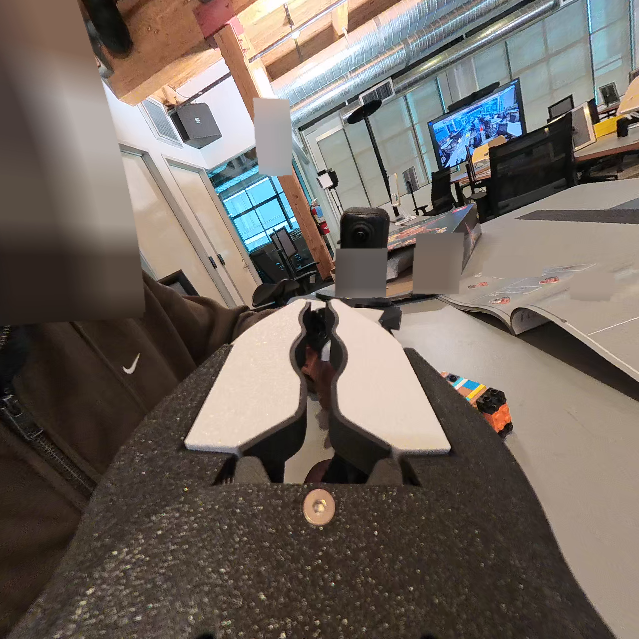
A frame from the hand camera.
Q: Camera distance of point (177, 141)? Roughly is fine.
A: Approximately 3.5 m.
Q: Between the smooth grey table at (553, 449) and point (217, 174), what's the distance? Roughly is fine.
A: Approximately 5.6 m.
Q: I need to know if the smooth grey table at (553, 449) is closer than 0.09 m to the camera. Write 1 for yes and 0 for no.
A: 0
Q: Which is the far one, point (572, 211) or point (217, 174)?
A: Point (217, 174).
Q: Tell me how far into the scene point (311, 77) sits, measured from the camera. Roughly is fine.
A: Approximately 3.9 m.
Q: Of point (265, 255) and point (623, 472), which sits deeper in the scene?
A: Point (265, 255).
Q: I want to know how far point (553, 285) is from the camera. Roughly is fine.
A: Approximately 0.3 m.
